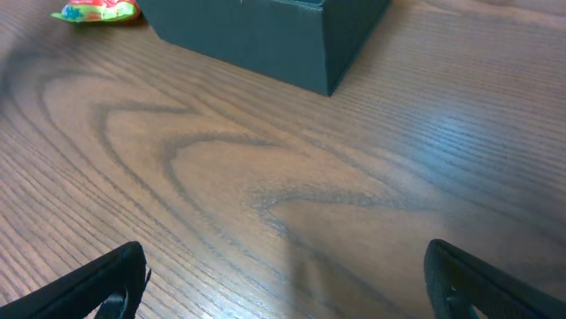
What's the fingertip-to-target distance if the target is the gummy bag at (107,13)?
36.3 cm.
